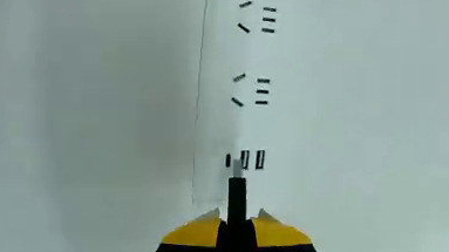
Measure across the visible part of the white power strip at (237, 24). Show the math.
Physical size ≈ 4.7 cm
Opposite edges: (204, 21), (286, 30)
Size in the image = √((286 − 204)² + (30 − 21)²) = 82 px
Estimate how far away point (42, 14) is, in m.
0.110
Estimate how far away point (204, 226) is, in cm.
9.2
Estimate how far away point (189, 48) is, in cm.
13.2
